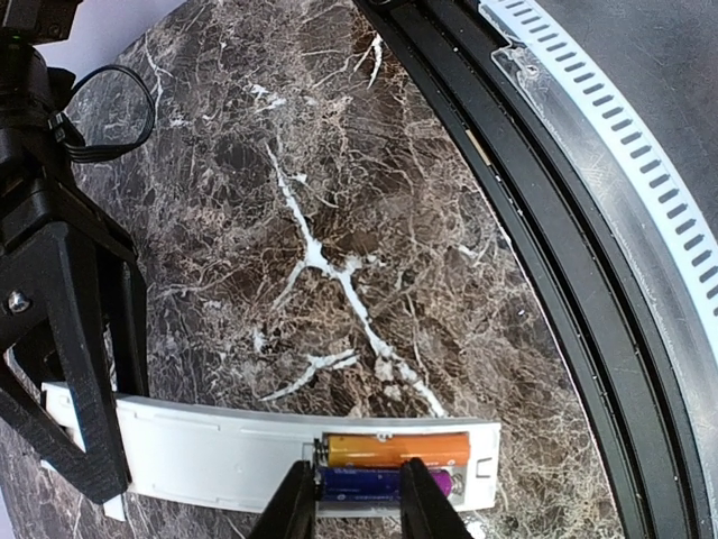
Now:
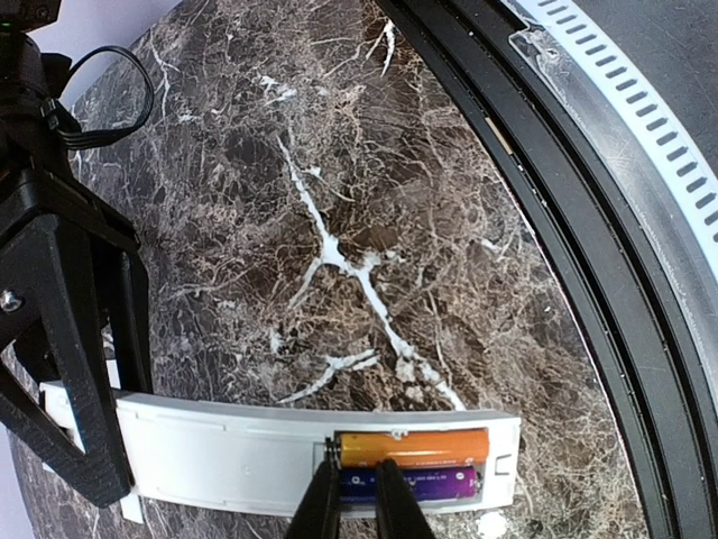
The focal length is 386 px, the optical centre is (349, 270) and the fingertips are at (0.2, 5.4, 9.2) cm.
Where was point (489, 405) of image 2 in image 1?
[465, 404]
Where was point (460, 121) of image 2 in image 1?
[441, 133]
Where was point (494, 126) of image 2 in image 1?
[474, 138]
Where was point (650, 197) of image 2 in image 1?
[622, 207]
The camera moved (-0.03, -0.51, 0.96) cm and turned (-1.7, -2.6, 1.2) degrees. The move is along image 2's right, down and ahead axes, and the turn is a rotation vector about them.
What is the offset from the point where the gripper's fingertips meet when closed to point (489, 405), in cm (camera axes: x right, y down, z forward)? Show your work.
In image 1: (465, 404)
Lens distortion: too large to triangulate
Depth by eye ≈ 18.7 cm
Right of the camera ≈ 7.4 cm
Down from the camera ≈ 7.2 cm
Offset = (right, down, depth) - fingertips = (7.4, 7.2, 18.7) - (0.2, 5.4, 9.2) = (7.2, 1.8, 9.5) cm
Is that point where the fingertips would close? no
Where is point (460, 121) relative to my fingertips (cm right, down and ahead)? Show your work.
In image 1: (441, 133)
Lens distortion: too large to triangulate
Depth by eye ≈ 22.0 cm
Right of the camera ≈ 6.9 cm
Down from the camera ≈ -9.2 cm
Offset = (right, down, depth) - fingertips = (6.9, -9.2, 22.0) - (0.2, 5.4, 9.2) = (6.7, -14.6, 12.8) cm
Is that point where the fingertips would close? no
